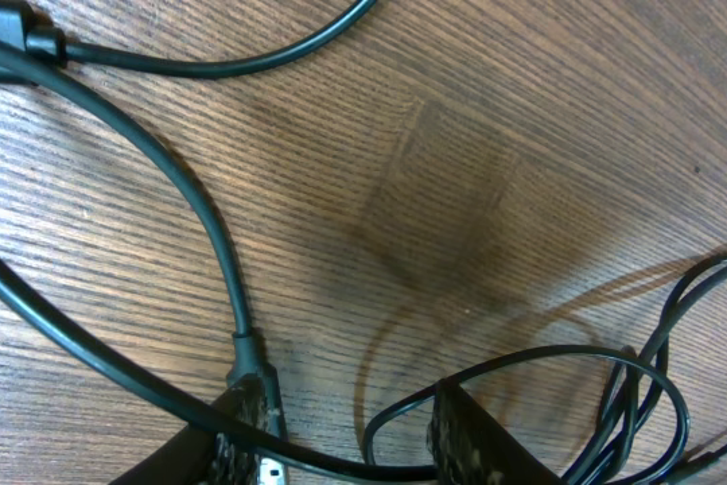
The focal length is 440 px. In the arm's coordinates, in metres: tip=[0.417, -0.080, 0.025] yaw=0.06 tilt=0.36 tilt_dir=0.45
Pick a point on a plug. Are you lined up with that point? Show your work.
Plug: pixel (20, 31)
Spot straight below the gripper: (310, 320)
Gap right in the image ≈ -0.057 m
Gap up in the image ≈ 0.075 m
Image right, in the arm's axes = (cos(yaw), sin(yaw)) = (cos(0.06), sin(0.06)) = (0.998, 0.060)
Image up, in the arm's axes = (-sin(yaw), cos(yaw)) = (-0.060, 0.998)
Move = gap right · image right + gap up · image up = -0.057 · (0.998, 0.060) + 0.075 · (-0.060, 0.998) = (-0.061, 0.071) m
Goal = tip + move = (0.417, -0.080) + (-0.061, 0.071) = (0.356, -0.009) m
Length of the move = √((-0.061)² + 0.071²) = 0.094 m
Lined up (within 0.02 m)? 0.094 ≥ 0.02, so no
